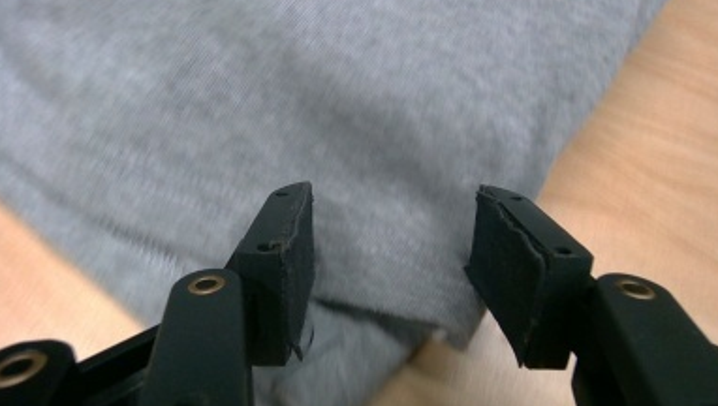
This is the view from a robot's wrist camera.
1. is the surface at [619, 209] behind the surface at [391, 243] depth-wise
yes
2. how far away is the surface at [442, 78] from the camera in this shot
10.0cm
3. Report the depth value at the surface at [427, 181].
9.4cm
